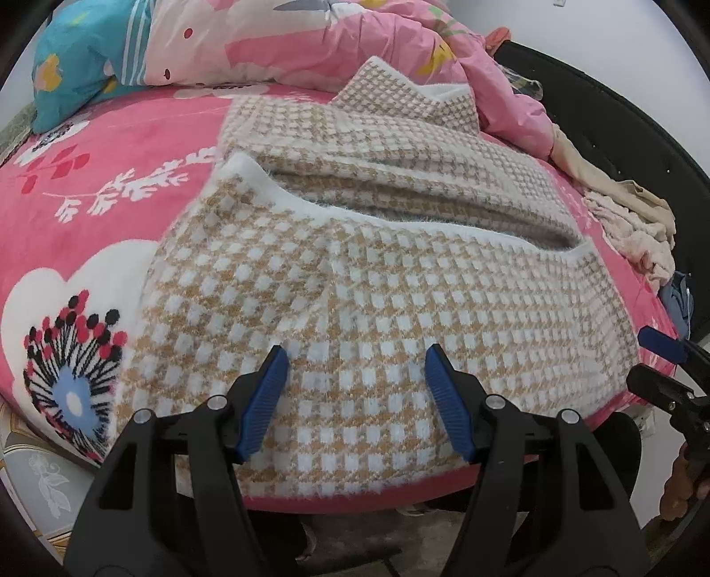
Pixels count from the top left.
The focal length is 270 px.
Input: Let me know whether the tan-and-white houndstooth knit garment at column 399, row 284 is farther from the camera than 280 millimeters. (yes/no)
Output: no
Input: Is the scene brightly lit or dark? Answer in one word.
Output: Bright
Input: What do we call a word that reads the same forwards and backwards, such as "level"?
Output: It is called a palindrome.
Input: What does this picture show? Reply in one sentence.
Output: A tan-and-white checked knit garment is spread out on a bed with a pink patterned cover, with black and blue gripper fingers in front of it.
